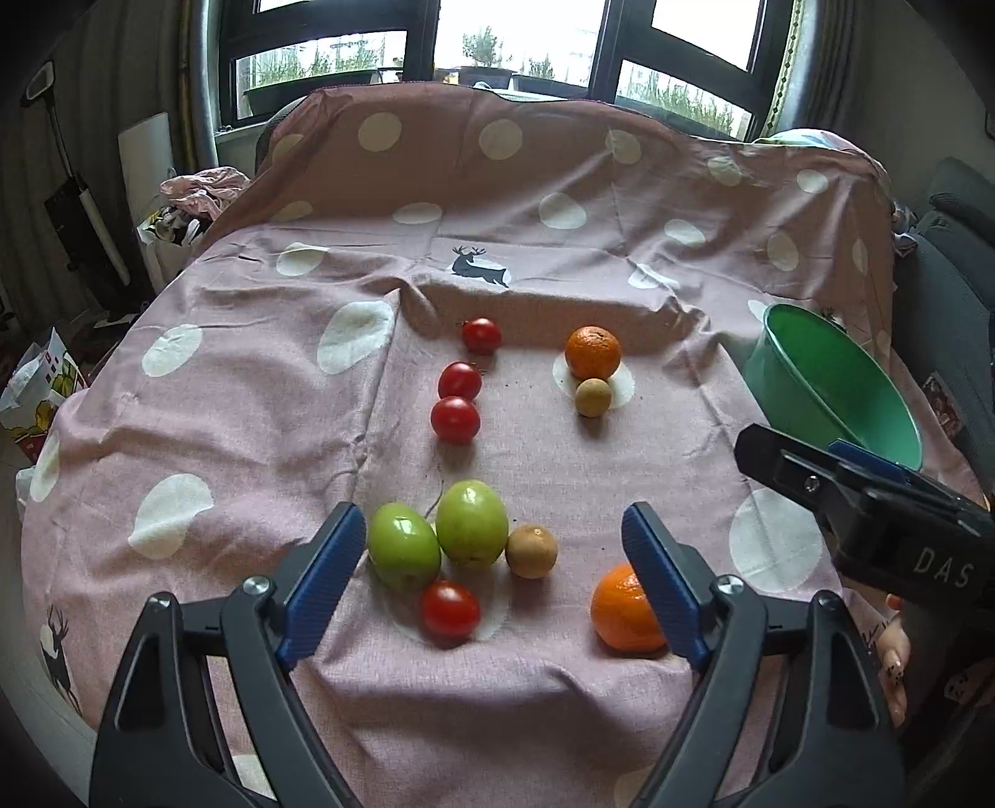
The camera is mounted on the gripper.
- Suppose the image is mirrored across its vertical midline. Is the pink dotted cloth at (249, 398) then right or left of centre?
= right
- Should a centred tool travel towards or away from the right side of the frame to grab the pink dotted cloth at (249, 398)?
= away from
